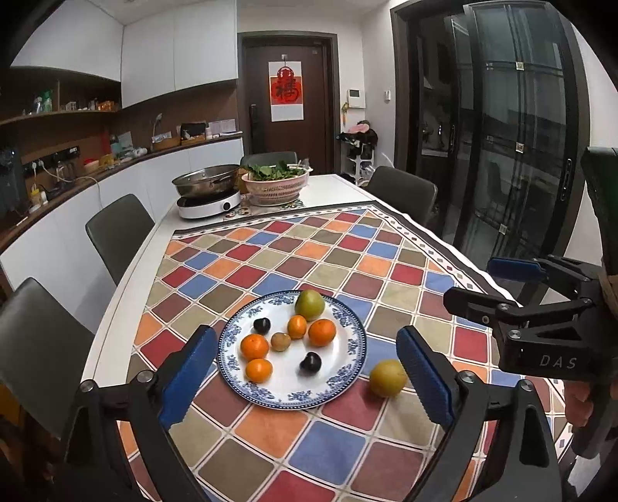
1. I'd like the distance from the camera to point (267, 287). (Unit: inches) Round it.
about 18 in
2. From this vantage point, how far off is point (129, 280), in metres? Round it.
about 0.49 m
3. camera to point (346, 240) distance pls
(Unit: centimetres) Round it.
about 60 cm
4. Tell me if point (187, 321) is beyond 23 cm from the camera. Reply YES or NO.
YES
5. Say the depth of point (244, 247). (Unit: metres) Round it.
about 0.60 m
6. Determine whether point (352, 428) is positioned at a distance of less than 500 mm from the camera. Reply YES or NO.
YES
